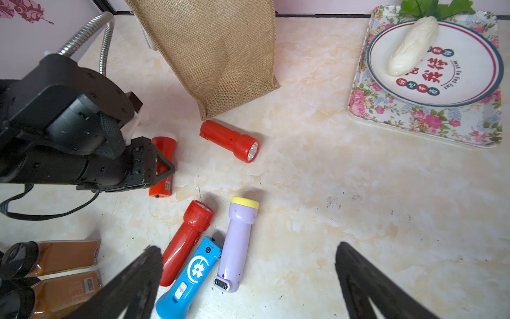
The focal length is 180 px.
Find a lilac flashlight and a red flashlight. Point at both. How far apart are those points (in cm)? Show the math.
Lilac flashlight: pixel (243, 209), depth ≈ 27.2 cm
Red flashlight: pixel (199, 215), depth ≈ 28.3 cm
Difference in the image plane ≈ 7.1 cm
Depth difference = 28.3 − 27.2 = 1.1 cm
Total distance = √(difference in the image plane² + depth difference²) = √(7.1² + 1.1²) = 7.2 cm
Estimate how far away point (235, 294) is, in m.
0.27
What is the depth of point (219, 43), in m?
0.28
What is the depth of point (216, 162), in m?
0.36
